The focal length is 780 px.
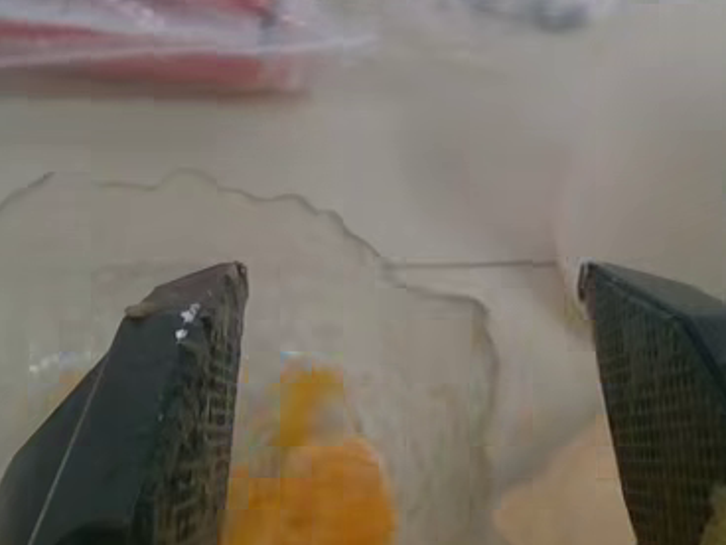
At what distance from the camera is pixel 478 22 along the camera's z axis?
534 millimetres

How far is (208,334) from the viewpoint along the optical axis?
82 millimetres

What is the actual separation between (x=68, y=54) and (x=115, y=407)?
376 millimetres

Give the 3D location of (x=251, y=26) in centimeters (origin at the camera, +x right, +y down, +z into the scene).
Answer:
(-6.2, -13.5, 42.0)

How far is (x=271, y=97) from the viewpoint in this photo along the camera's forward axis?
1.432ft

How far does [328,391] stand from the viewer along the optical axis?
265mm

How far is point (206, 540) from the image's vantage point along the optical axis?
0.08 metres

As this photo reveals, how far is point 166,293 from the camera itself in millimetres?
87

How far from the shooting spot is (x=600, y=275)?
0.329ft

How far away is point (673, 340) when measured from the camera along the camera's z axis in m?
0.08

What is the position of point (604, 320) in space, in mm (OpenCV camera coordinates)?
(30, 6, 99)

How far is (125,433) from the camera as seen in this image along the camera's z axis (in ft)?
0.21

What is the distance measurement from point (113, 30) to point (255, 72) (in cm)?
7.8

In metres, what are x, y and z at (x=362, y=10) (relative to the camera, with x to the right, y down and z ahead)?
(-0.002, -0.178, 0.521)
